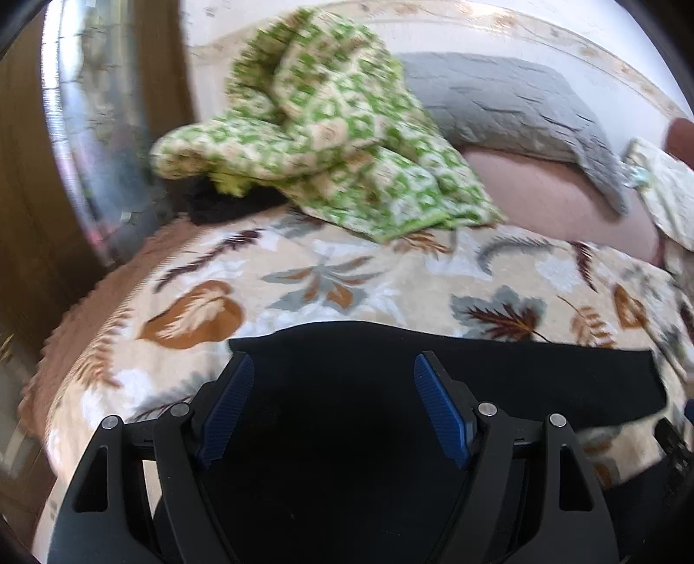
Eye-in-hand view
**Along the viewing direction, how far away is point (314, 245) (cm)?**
~40.7 cm

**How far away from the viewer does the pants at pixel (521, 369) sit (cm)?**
~19.7 cm

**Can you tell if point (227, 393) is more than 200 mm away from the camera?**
No

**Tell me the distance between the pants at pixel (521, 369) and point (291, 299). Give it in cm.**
~26.5 cm

